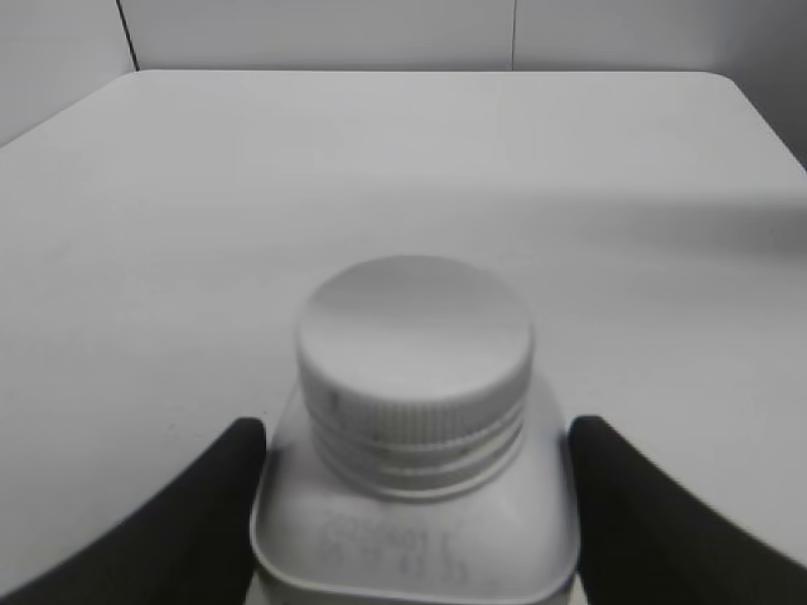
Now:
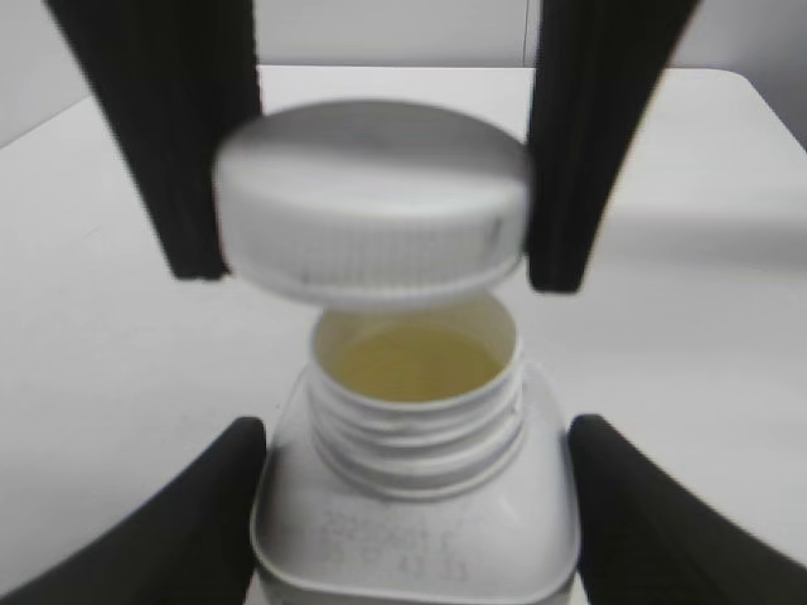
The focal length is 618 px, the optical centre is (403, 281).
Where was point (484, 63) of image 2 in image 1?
[474, 67]
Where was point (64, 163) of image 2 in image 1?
[53, 169]
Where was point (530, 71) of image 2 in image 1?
[519, 75]
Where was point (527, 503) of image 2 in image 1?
[527, 503]
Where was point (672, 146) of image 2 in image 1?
[661, 149]
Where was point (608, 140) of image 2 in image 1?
moved
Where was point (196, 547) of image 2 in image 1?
on the gripper
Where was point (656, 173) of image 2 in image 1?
[646, 175]
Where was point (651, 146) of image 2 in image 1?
[640, 149]
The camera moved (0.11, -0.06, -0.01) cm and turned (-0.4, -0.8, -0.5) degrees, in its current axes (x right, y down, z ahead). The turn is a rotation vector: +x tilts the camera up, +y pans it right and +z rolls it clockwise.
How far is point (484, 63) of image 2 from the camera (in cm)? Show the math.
Same point in image 1: (474, 67)
Lens distortion: small
With the camera's turn undone = (474, 67) rotated by (0.4, 0.8, 0.5) degrees = (485, 62)
Disparity in x = 485 − 484 = 1 px, too small to triangulate
Depth ≈ 60.0 cm
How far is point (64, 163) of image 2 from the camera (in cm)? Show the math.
Same point in image 1: (53, 169)
Lens distortion: small
With the camera's turn undone = (53, 169) rotated by (0.4, 0.8, 0.5) degrees = (65, 162)
Disparity in x = 65 − 64 = 1 px, too small to triangulate
Depth ≈ 45.0 cm
